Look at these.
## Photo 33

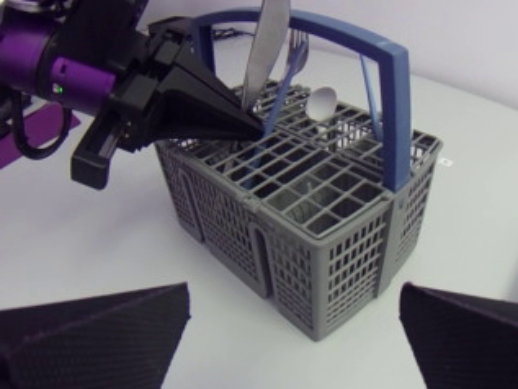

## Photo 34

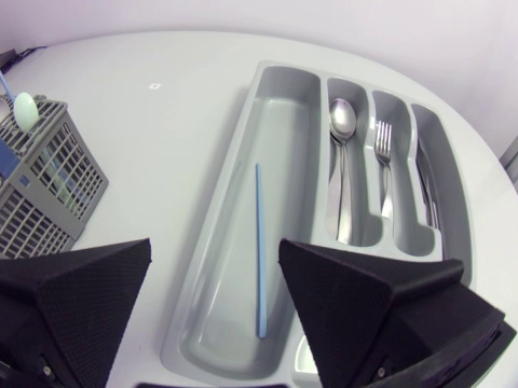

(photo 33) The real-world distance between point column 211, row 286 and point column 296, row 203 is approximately 0.15 meters.
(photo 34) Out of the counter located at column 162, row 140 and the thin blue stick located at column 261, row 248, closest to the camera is the thin blue stick.
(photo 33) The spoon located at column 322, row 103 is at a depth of 0.30 meters.
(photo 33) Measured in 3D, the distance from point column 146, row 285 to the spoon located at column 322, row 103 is 0.23 meters.
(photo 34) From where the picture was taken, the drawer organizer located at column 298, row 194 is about 0.26 meters away.
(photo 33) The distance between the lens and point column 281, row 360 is 0.27 meters.
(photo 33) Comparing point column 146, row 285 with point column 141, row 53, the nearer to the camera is point column 141, row 53.
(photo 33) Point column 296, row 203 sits 0.22 meters from the camera.
